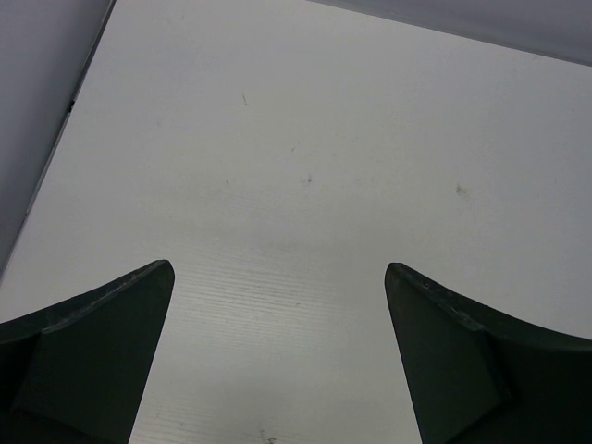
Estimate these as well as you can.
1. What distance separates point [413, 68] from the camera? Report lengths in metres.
0.500m
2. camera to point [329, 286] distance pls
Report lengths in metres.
0.389m
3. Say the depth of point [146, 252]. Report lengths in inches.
14.7in
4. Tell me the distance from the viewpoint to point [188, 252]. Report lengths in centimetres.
38.0cm
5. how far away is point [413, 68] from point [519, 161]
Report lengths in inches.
7.5in
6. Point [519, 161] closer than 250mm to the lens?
no
